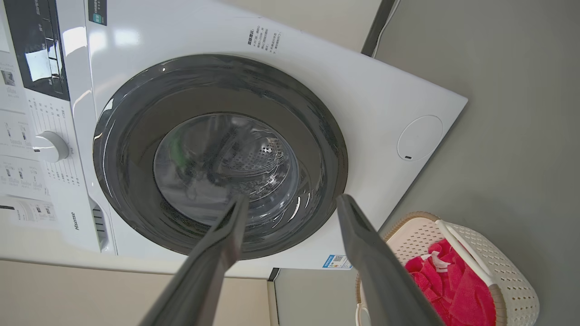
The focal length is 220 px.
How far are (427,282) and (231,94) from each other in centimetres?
54.1

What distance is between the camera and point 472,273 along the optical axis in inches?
14.11

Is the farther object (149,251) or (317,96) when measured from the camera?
(149,251)

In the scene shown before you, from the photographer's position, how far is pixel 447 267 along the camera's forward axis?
0.440 meters

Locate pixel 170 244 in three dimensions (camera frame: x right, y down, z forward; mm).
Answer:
(-304, 159, 558)

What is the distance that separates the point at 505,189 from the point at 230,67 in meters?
0.524

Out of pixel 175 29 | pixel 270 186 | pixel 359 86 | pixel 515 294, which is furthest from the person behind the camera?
pixel 270 186

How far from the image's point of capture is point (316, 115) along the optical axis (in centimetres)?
40.6

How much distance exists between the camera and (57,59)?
0.350m

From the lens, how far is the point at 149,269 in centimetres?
134.5

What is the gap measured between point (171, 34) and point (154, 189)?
0.304 metres

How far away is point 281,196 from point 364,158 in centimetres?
22.0

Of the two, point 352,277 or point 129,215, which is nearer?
point 129,215

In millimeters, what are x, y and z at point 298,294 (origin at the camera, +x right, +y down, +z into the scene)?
(46, 658, 1286)

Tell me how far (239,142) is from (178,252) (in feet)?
1.104

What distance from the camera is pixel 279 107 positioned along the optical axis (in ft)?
1.287

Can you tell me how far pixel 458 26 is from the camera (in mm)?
526

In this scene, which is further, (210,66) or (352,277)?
(352,277)

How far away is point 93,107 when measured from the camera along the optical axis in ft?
1.305

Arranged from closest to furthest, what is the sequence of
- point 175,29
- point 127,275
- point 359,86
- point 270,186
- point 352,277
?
point 175,29, point 359,86, point 270,186, point 352,277, point 127,275

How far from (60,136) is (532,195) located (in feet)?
2.850

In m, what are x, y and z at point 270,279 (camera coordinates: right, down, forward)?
(-0.152, 0.737, 1.677)

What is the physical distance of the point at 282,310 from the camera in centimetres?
147.9
